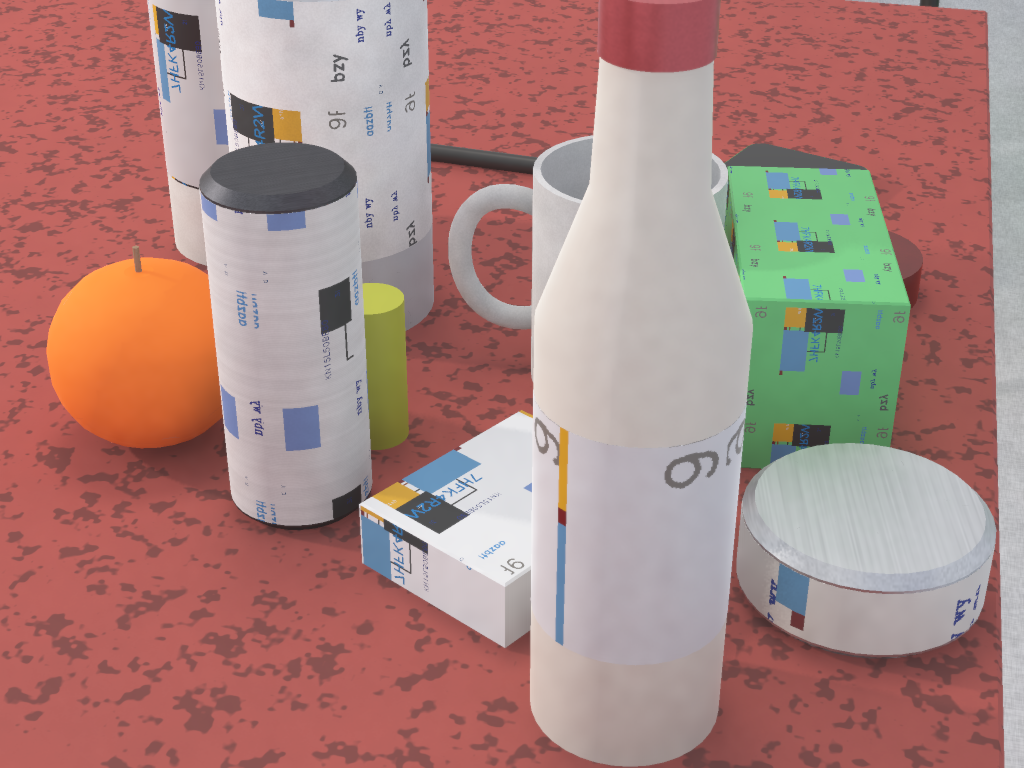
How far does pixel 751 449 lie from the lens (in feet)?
2.039

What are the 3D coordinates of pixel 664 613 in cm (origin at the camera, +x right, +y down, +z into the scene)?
(4.3, 6.5, 45.8)

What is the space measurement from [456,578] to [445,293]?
24.2 centimetres

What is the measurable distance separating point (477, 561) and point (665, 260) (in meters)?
0.158

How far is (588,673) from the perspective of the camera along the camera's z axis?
472 mm

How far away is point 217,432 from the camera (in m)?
0.648

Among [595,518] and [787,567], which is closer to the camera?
[595,518]

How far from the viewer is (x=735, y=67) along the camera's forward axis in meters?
1.021

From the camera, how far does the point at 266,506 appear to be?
0.583m

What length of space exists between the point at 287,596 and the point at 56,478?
0.122m

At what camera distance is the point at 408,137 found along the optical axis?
0.679 m

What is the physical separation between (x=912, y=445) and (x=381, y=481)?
21.2 centimetres

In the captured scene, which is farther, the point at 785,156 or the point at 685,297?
the point at 785,156

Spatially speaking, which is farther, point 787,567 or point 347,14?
point 347,14

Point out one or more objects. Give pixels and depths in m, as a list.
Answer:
- can (865,550): 0.523 m

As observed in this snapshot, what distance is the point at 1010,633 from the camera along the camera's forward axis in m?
1.894

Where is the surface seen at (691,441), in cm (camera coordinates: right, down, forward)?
(4.8, 1.5, 43.0)

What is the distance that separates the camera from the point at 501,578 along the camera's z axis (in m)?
0.522
